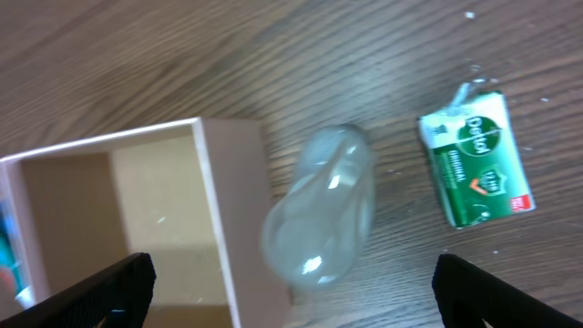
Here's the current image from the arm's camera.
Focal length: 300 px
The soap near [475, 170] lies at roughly 207 millimetres from the camera.
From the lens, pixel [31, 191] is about 244 millimetres away.
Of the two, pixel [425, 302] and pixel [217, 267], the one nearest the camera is pixel [425, 302].
